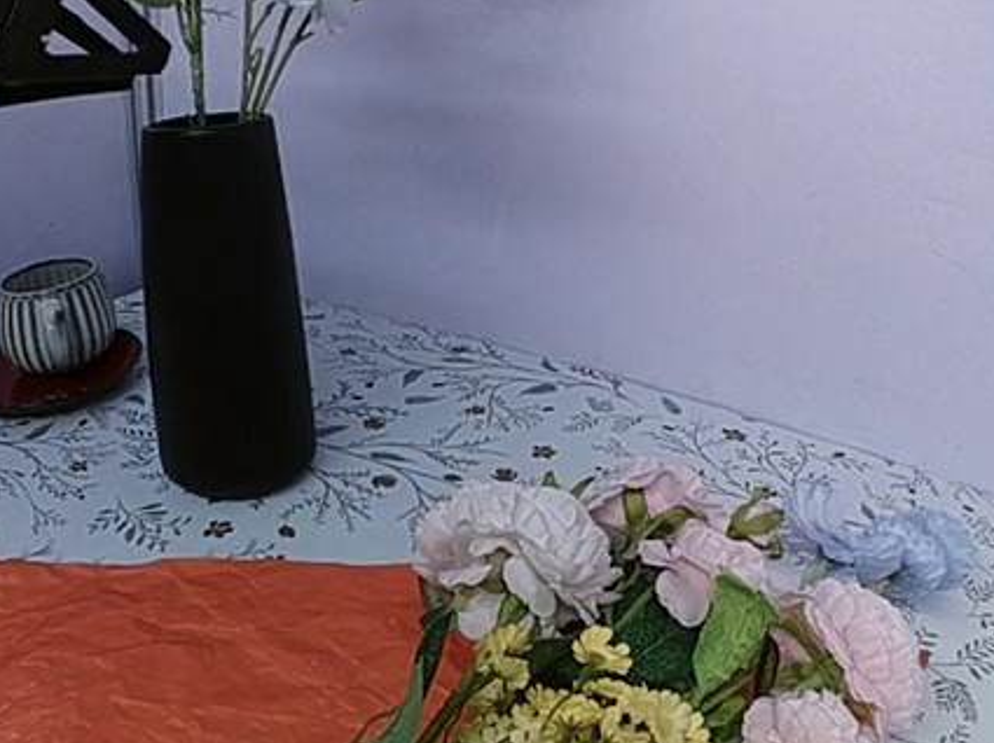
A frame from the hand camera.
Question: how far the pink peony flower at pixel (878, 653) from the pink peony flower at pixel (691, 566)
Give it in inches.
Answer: Just about 3.6 in.

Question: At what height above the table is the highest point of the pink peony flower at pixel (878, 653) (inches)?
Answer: It reaches 3.1 in.

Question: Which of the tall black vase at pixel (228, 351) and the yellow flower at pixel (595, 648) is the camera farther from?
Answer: The tall black vase is further.

